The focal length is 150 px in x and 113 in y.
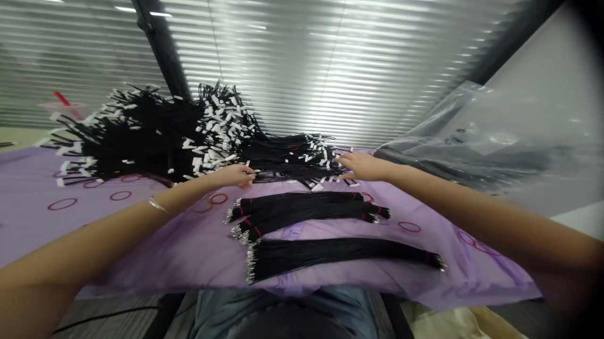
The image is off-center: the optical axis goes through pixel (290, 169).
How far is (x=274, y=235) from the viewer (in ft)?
0.900

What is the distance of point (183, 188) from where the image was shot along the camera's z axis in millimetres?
237

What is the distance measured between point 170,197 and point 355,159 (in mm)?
368

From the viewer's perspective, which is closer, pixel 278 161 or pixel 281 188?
pixel 281 188

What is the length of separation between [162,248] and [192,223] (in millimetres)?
59

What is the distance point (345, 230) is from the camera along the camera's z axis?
0.988ft

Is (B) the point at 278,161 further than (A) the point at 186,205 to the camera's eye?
Yes

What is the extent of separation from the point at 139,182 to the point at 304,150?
0.483 metres

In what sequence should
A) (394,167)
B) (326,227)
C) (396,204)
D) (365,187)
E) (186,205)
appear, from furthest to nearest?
(365,187) > (396,204) > (326,227) > (394,167) > (186,205)

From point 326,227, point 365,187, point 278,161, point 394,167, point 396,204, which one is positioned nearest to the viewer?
point 394,167

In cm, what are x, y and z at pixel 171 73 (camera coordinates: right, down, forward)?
(-40.3, -43.1, 50.2)

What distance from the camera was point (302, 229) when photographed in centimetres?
29.4

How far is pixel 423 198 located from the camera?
9.61 inches

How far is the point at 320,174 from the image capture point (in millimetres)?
465

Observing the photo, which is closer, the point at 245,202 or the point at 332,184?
the point at 245,202

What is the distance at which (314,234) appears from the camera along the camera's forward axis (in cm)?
28.5

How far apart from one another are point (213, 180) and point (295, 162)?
0.943 feet

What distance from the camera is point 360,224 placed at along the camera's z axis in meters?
0.315

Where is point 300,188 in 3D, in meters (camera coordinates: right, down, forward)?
(0.027, 0.070, 0.408)

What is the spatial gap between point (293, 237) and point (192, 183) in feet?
0.710

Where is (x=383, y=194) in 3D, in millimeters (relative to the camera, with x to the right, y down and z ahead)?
(253, 91, 404)

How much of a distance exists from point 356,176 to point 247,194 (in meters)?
0.265

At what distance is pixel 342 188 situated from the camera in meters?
0.419
